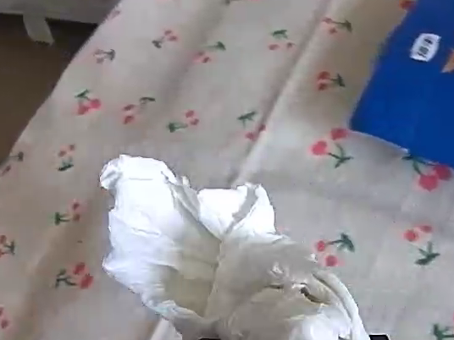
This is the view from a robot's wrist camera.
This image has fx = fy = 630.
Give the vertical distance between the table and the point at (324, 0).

Its height is 0.0 cm.

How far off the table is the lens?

It's 18.3 cm up.

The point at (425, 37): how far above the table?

Its height is 1.8 cm.

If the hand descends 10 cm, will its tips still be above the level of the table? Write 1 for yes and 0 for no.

0

